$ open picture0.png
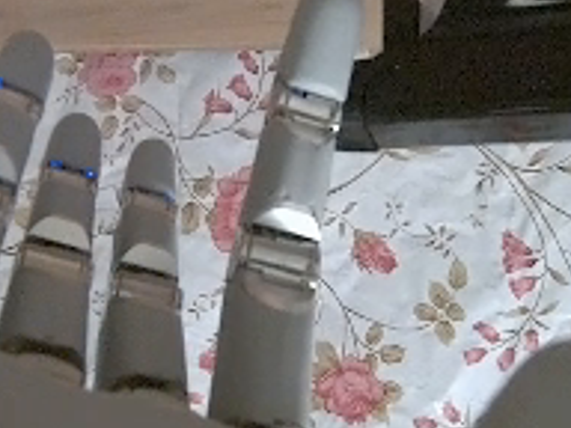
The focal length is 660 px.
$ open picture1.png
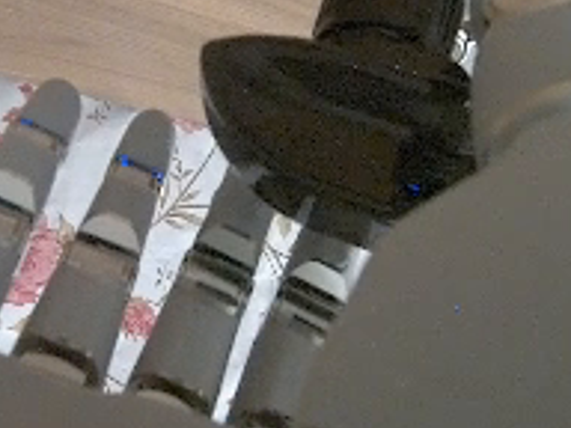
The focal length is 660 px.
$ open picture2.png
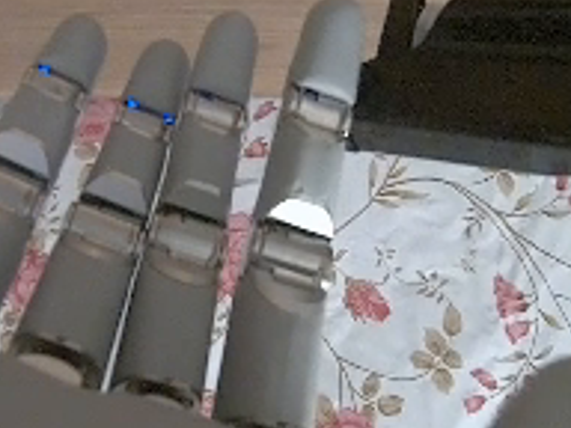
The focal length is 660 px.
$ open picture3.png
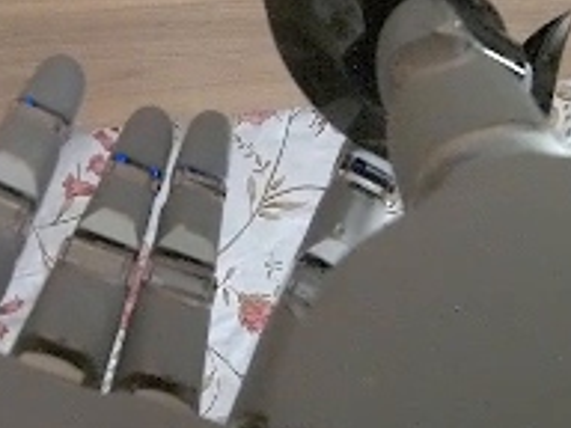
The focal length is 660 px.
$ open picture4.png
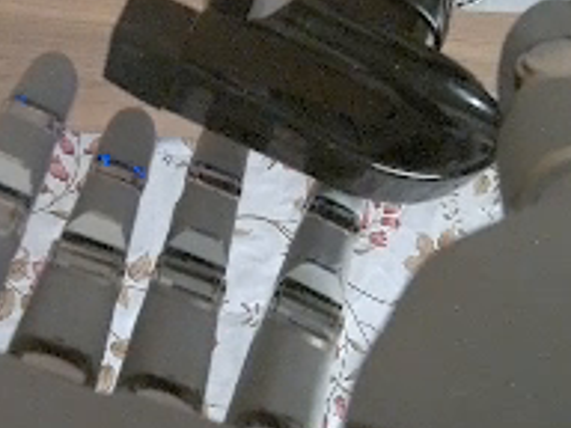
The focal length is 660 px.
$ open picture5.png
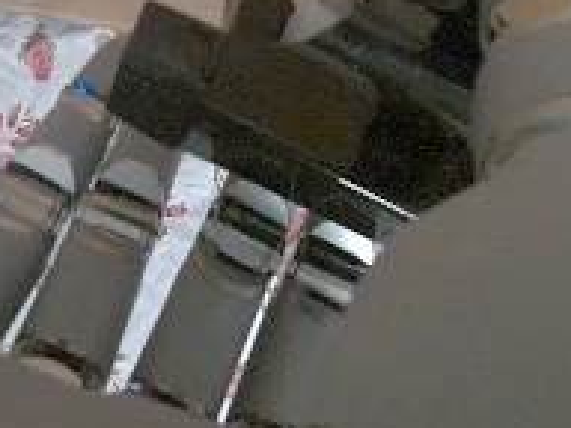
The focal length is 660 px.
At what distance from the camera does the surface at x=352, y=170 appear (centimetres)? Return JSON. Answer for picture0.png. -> {"estimate_cm": 63.8}
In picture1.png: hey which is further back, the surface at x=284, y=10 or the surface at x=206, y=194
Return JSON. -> {"estimate": "surface at x=206, y=194"}
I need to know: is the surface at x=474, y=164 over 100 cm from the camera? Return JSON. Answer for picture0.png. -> {"estimate": false}
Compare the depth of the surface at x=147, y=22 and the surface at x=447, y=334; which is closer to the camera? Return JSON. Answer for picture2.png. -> {"estimate": "surface at x=147, y=22"}
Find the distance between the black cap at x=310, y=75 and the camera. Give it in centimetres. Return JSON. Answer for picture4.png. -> {"estimate_cm": 15.8}
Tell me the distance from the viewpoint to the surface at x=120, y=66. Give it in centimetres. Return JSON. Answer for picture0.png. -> {"estimate_cm": 65.3}
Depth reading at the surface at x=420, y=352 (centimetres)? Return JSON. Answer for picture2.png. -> {"estimate_cm": 59.9}
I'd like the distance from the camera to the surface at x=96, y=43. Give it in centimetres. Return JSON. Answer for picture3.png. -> {"estimate_cm": 48.1}
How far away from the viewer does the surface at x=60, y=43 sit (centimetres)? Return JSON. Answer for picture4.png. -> {"estimate_cm": 48.5}
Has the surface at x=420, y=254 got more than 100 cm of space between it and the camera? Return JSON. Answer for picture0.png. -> {"estimate": false}
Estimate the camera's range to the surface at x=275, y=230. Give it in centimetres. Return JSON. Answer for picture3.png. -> {"estimate_cm": 62.2}
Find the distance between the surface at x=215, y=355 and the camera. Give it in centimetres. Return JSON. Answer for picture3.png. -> {"estimate_cm": 58.3}
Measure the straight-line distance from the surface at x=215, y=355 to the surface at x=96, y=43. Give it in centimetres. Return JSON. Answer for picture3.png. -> {"estimate_cm": 26.6}
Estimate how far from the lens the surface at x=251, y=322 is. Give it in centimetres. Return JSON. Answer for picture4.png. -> {"estimate_cm": 63.6}
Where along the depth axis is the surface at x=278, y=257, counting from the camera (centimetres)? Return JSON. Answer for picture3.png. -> {"estimate_cm": 61.7}
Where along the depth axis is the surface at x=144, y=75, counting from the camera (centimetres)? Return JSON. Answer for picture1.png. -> {"estimate_cm": 54.3}
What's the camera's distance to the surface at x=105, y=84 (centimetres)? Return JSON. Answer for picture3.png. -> {"estimate_cm": 53.1}
